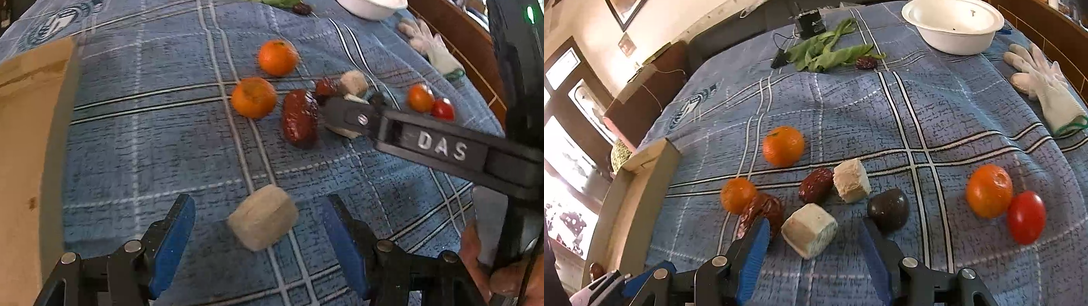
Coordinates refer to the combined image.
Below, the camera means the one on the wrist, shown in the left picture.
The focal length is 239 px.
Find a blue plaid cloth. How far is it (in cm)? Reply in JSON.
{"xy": [144, 114], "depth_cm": 16.6}
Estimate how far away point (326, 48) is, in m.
0.256
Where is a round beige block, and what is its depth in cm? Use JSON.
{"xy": [261, 217], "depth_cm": 11.1}
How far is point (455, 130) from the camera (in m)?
0.068
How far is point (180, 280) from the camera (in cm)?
10.5
